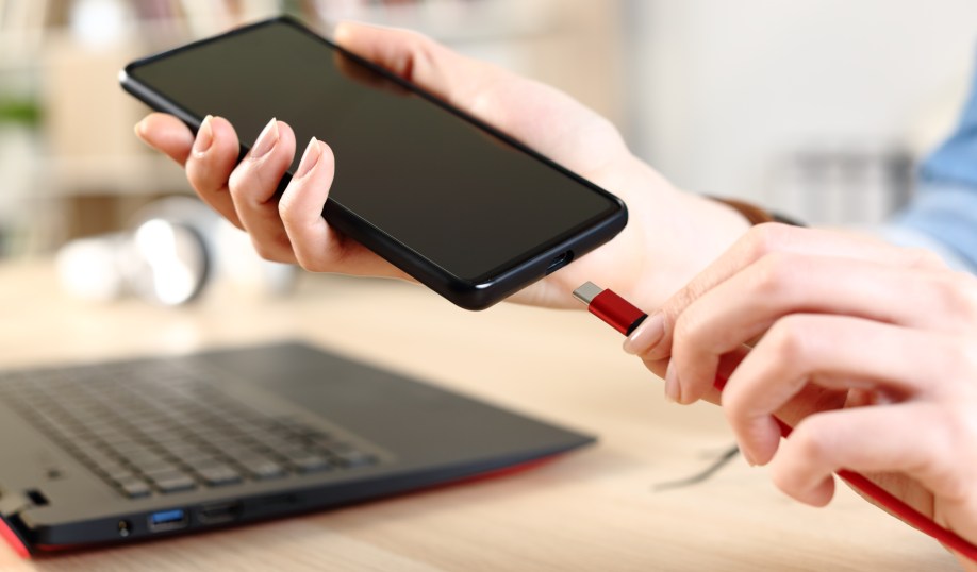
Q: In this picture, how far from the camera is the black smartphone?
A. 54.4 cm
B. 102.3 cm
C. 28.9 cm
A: A
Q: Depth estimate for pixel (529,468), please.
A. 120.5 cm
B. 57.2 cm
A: B
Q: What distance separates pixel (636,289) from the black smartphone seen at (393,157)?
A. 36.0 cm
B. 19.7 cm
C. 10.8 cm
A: C
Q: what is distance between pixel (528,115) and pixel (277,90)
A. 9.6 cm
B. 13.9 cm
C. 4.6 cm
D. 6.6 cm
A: A
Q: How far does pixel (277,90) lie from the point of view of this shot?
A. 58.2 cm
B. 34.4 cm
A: A
